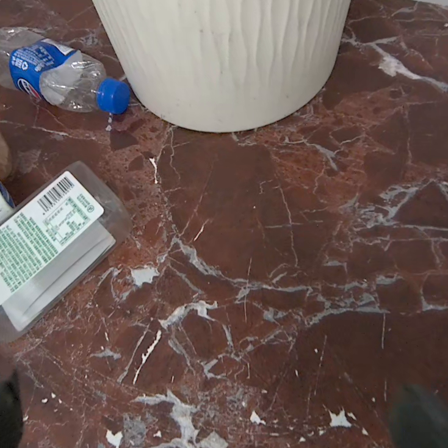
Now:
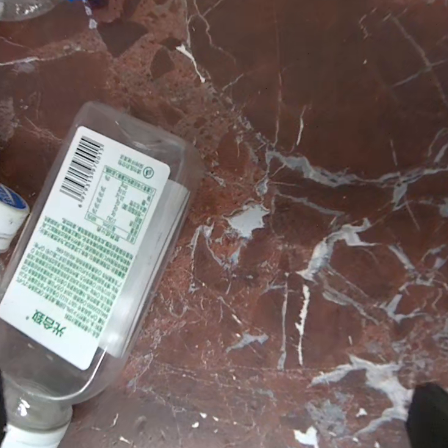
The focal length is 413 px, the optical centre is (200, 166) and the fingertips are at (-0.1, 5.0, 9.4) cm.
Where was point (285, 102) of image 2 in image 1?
[198, 213]
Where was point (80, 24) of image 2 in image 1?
[101, 125]
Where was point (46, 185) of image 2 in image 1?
[30, 196]
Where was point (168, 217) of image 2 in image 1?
[89, 241]
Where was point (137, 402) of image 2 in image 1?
[14, 369]
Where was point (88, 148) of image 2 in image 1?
[65, 184]
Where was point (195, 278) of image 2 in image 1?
[93, 299]
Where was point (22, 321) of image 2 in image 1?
out of view
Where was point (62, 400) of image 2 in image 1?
out of view
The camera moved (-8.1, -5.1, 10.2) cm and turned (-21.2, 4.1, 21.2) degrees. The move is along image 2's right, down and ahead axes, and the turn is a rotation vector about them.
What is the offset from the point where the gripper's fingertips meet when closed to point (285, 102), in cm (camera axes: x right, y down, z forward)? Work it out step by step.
Match in image 1: (198, 213)
Lens distortion: small
Corrected for the turn = (198, 213) rotated by (21.2, -4.1, -21.2) degrees = (157, 64)
Disparity in x = 157 − 285 = -128 px
Pixels from centre = 157 − 200 = -43 px
Depth = (focal length × move right − pixels from centre × move ahead) ÷ disparity = (413 × (-8.1) − (-43) × 10.2) ÷ (-128) = (-3345.3 − (-438.6)) ÷ (-128) = -2906.7 ÷ (-128) = 22.7 cm
Right of the camera ≈ 4.7 cm
Down from the camera ≈ -3.3 cm
Offset = (right, down, depth) − fingertips = (4.7, -3.3, 22.7) − (-0.1, 5.0, 9.4) = (4.8, -8.3, 13.3) cm
Between the fingers? no
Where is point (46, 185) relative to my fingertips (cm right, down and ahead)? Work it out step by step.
Match in image 1: (30, 196)
Lens distortion: small
Corrected for the turn = (30, 196) rotated by (21.2, -4.1, -21.2) degrees = (-13, 111)
Disparity in y = 111 − 185 = -74 px
Pixels from centre = 111 − 166 = -55 px
Depth = (focal length × move down − pixels from centre × move ahead) ÷ disparity = (413 × (-5.1) − (-55) × 10.2) ÷ (-74) = (-2106.3 − (-561)) ÷ (-74) = -1545.3 ÷ (-74) = 20.9 cm
Right of the camera = (x − centre x) × depth ÷ focal length = (46 − 200) × 20.9 ÷ 413 = -7.8 cm
Down from the camera = (y − centre y) × depth ÷ focal length = (185 − 166) × 20.9 ÷ 413 = 1.0 cm
Offset = (right, down, depth) − fingertips = (-7.8, 1.0, 20.9) − (-0.1, 5.0, 9.4) = (-7.7, -4.0, 11.5) cm
Between the fingers? no
